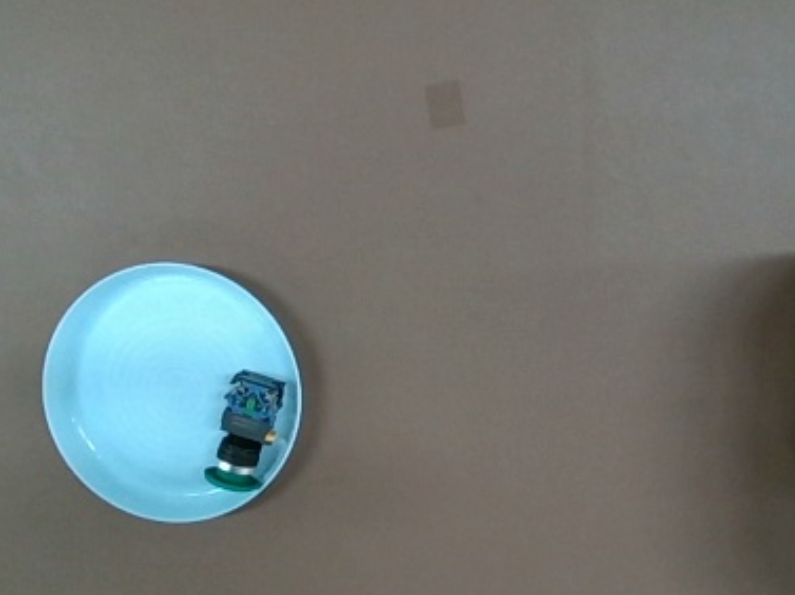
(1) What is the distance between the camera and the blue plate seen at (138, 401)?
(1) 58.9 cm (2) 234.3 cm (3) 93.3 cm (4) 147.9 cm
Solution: 1
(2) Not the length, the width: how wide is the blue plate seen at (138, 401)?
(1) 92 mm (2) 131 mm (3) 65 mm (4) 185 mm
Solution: 4
